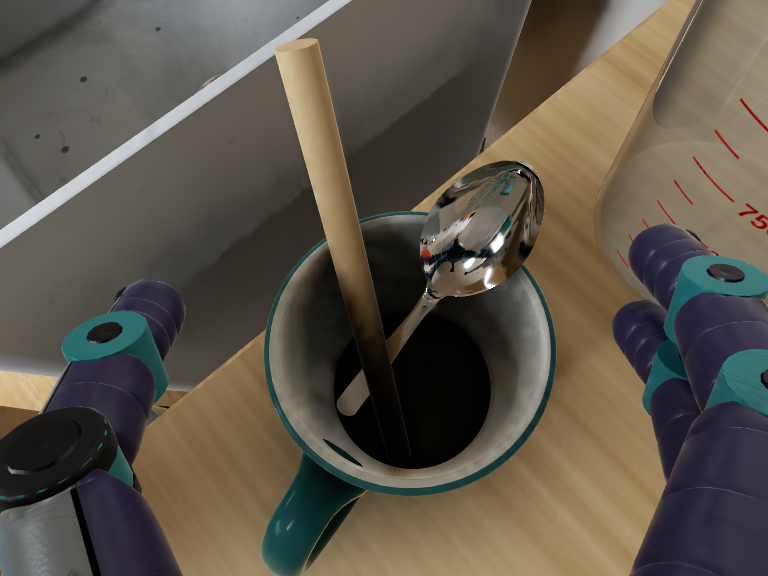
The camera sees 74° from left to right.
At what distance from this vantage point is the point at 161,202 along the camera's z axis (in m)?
0.27

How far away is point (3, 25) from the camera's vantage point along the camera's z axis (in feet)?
2.08

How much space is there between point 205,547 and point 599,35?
0.60m

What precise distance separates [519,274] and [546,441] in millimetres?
107

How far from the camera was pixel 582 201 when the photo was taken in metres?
0.25

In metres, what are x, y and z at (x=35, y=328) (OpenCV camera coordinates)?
(-0.190, 0.022, 0.279)

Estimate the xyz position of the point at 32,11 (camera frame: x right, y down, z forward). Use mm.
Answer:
(-445, -350, 646)

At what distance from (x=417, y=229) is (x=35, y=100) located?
69.9cm

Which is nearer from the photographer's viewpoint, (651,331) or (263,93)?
(651,331)

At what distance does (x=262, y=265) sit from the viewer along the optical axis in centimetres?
41.4

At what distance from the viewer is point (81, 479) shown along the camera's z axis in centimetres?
7.1

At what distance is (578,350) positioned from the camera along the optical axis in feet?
0.76

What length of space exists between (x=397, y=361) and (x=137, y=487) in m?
0.15

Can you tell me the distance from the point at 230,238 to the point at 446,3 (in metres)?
0.20

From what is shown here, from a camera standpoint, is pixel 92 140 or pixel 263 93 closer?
pixel 263 93

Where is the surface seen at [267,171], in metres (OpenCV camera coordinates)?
(-0.073, -0.073, 0.318)

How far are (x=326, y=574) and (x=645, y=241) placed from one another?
7.08 inches

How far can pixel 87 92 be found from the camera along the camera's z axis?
0.64m

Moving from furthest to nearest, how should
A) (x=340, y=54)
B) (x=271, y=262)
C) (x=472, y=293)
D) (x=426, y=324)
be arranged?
(x=271, y=262) > (x=340, y=54) > (x=426, y=324) > (x=472, y=293)

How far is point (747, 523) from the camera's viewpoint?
0.163 feet

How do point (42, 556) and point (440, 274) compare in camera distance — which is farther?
point (440, 274)

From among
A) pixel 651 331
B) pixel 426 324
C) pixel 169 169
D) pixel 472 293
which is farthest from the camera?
pixel 169 169

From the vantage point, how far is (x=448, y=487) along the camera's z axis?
12.7cm
